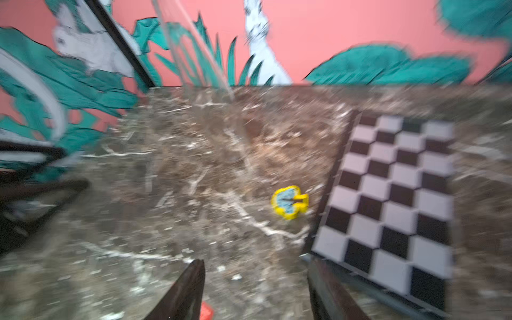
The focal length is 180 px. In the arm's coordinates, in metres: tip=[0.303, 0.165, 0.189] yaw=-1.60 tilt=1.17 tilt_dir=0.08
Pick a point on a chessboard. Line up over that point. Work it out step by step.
Chessboard: at (384, 214)
Where the gripper would land: (288, 301)
Error right in the picture ≈ 0.137 m
Error up in the picture ≈ 0.083 m
Picture right, in the arm's axes = (cos(yaw), sin(yaw)) = (cos(-1.60), sin(-1.60)) = (-0.029, -1.000)
Picture up, in the arm's axes = (-sin(yaw), cos(yaw)) = (1.000, -0.029)
Move = error right × picture right + error up × picture up = 0.137 × (-0.029, -1.000) + 0.083 × (1.000, -0.029) = (0.079, -0.139) m
Goal = tip + move = (0.303, 0.165) + (0.079, -0.139) = (0.382, 0.026) m
Distance to move = √(0.079² + (-0.139)²) = 0.160 m
Lined up before the move (within 0.02 m)? 0.160 ≥ 0.02, so no
